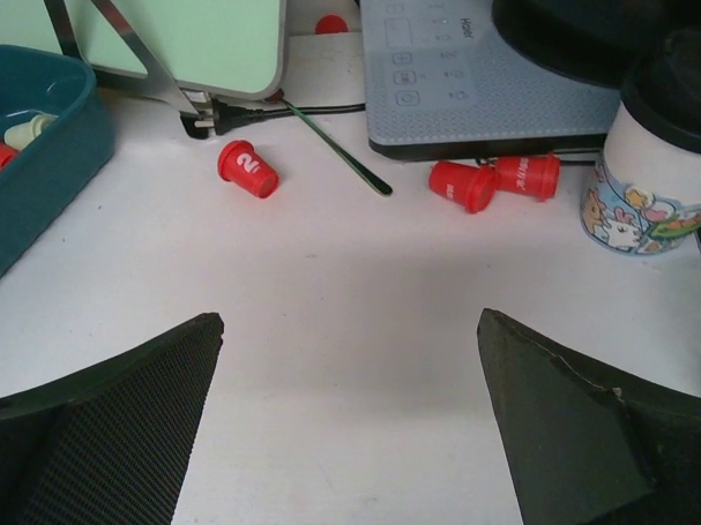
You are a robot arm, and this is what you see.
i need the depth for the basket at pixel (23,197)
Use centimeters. 32.0
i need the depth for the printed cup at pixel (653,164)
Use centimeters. 24.7
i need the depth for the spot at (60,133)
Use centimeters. 33.4
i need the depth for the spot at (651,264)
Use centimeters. 30.7
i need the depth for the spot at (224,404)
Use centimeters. 27.2
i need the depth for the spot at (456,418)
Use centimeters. 26.0
